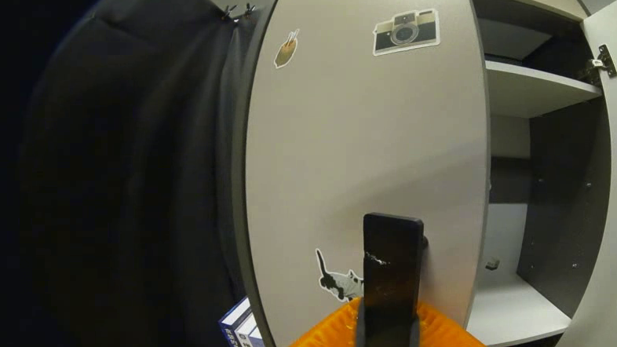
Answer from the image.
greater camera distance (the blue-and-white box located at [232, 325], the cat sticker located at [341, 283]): The blue-and-white box.
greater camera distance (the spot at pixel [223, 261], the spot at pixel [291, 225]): The spot at pixel [223, 261].
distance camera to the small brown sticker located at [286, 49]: 0.211 m.
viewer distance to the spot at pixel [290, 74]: 0.205 m.
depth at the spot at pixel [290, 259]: 0.201 m.
